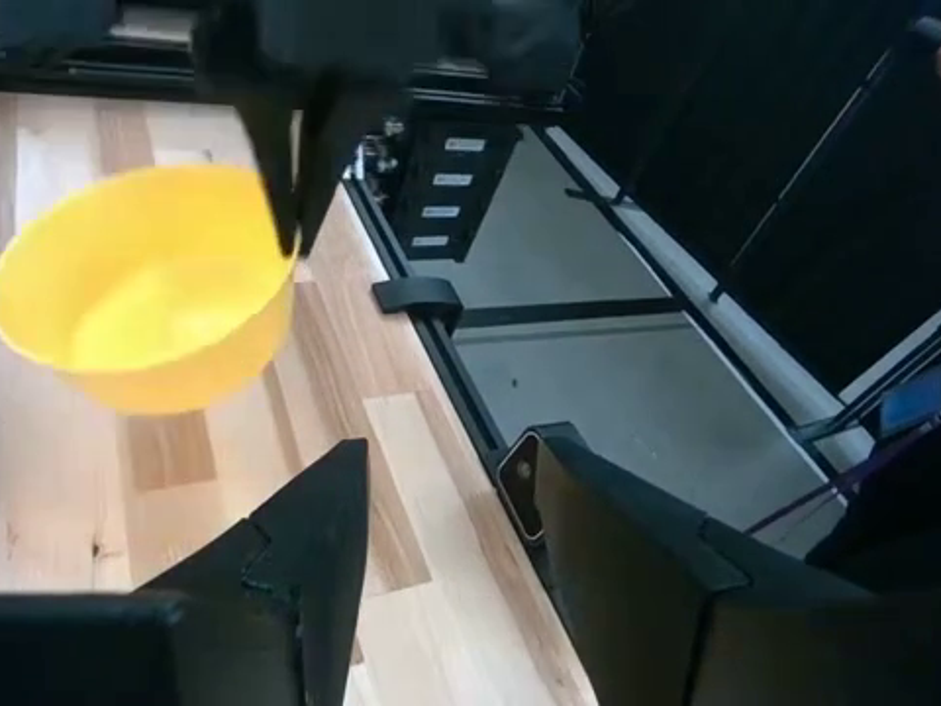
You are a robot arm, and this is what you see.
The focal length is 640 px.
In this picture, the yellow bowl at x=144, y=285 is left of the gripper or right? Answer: left
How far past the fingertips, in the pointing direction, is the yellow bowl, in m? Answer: around 0.192 m
